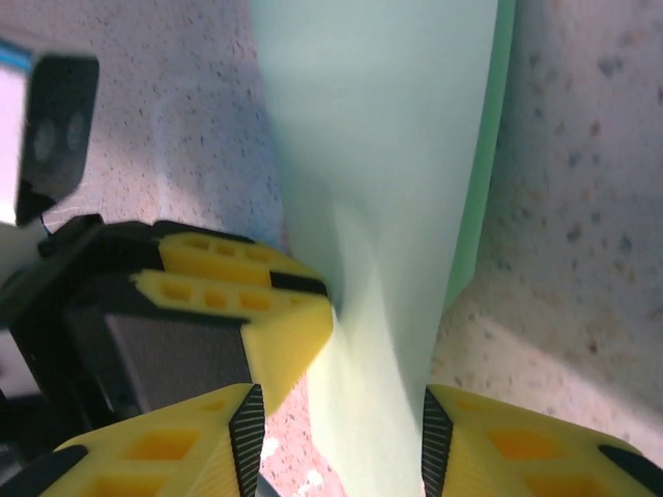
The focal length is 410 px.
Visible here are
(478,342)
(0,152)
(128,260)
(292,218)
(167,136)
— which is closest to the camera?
(0,152)

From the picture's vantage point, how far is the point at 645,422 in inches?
3.53

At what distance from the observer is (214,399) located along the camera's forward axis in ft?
0.265

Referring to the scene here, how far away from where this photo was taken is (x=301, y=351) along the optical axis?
0.429ft

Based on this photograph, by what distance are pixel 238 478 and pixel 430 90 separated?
100 mm

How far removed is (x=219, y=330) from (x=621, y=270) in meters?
0.097

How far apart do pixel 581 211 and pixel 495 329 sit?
1.52 inches

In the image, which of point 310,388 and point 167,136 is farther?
point 167,136

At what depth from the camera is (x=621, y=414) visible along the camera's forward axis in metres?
0.093

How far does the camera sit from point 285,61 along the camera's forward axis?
0.470 feet

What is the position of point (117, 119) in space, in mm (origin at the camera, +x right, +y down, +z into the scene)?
(-145, -90, 270)

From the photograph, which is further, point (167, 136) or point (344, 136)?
point (167, 136)

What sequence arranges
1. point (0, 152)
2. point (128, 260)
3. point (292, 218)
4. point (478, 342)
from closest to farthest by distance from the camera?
1. point (0, 152)
2. point (478, 342)
3. point (128, 260)
4. point (292, 218)

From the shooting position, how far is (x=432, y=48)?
103 millimetres

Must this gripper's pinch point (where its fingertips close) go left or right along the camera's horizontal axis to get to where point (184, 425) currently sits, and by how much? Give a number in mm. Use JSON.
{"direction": "left", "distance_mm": 27}

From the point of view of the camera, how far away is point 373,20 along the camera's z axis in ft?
0.372

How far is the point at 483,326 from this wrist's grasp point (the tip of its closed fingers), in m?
0.047

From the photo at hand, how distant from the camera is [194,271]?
14.3 cm

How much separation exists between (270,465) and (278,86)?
0.660 feet

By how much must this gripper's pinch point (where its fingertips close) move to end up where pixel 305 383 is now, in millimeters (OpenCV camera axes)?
(-14, 25, 92)

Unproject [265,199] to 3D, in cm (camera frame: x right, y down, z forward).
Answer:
(-2.8, -2.3, 17.1)

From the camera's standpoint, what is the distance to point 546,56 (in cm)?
8.6

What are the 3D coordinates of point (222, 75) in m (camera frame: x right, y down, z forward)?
(-0.047, -0.076, 0.173)

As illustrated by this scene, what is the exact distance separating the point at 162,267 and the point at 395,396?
0.307ft

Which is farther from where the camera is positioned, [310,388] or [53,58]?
[310,388]

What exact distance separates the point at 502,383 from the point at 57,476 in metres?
0.103

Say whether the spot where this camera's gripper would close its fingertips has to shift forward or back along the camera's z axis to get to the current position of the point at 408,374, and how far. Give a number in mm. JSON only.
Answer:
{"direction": "forward", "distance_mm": 42}
